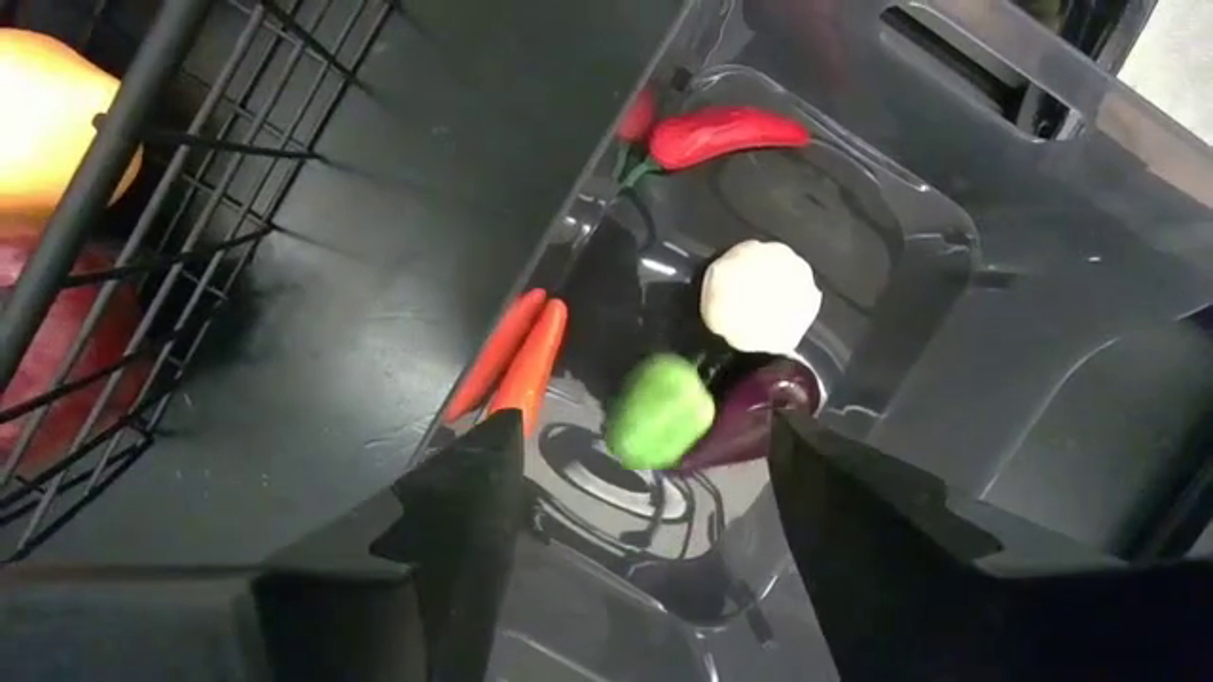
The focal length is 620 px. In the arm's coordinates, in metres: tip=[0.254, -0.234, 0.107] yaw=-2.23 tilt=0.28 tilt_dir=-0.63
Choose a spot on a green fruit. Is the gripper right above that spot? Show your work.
Green fruit: pixel (664, 410)
Where the gripper would land: (639, 373)
Offset right in the picture ≈ 0.008 m
Offset up in the picture ≈ -0.010 m
Picture right, in the arm's axes = (cos(yaw), sin(yaw)) = (cos(-2.23), sin(-2.23)) = (-0.612, -0.790)
Picture up, in the arm's axes = (-sin(yaw), cos(yaw)) = (0.790, -0.612)
Move = offset right × picture right + offset up × picture up = 0.008 × (-0.612, -0.790) + (-0.010) × (0.790, -0.612) = (-0.013, 0.000) m
Target = tip + move = (0.254, -0.234) + (-0.013, 0.000) = (0.241, -0.234) m
Length of the move = √((-0.013)² + 0.000²) = 0.013 m
Lined up (within 0.02 m)? 0.013 < 0.02, so yes
